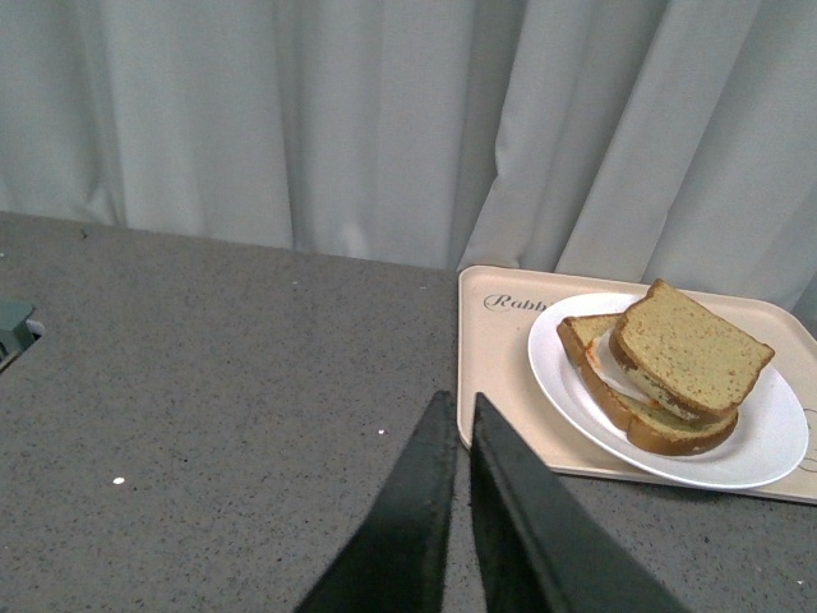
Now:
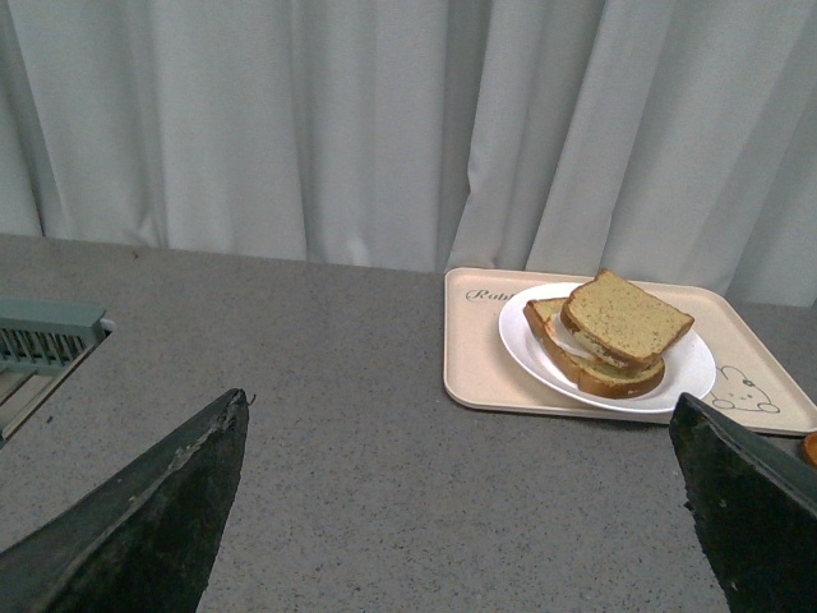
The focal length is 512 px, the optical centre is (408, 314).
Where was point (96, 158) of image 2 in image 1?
[30, 113]
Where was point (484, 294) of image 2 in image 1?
[506, 300]
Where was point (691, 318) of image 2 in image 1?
[770, 350]
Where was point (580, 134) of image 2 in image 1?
[642, 108]
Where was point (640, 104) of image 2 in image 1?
[725, 70]
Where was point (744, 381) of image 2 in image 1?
out of view
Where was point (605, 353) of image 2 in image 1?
[670, 400]
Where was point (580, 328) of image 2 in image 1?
[637, 365]
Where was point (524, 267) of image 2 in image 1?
[554, 268]
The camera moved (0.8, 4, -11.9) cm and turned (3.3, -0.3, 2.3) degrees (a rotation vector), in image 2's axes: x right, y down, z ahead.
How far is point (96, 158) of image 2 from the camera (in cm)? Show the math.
Match in image 1: (30, 113)
Lens distortion: small
Without the rotation = (30, 113) rotated by (-3.3, 0.3, -2.3) degrees = (35, 162)
Shift in x = 35 - 96 = -61 px
Pixels from centre = 35 - 408 = -373 px
Depth = (focal length * move right - pixels from centre * move ahead) / shift = (512 * 0.8 - (-373) * (-11.9)) / (-61) = (409.6 - 4438.7) / (-61) = -4029.1 / (-61) = 66.1 cm
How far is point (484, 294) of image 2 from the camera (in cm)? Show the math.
Match in image 1: (506, 300)
Lens distortion: small
Without the rotation = (506, 300) rotated by (-3.3, 0.3, -2.3) degrees = (509, 326)
Shift in y = 326 - 294 = 32 px
Pixels from centre = 326 - 314 = 12 px
Depth = (focal length * move down - pixels from centre * move ahead) / shift = (512 * 4 - 12 * (-11.9)) / 32 = (2048 - (-142.8)) / 32 = 2190.8 / 32 = 68.5 cm
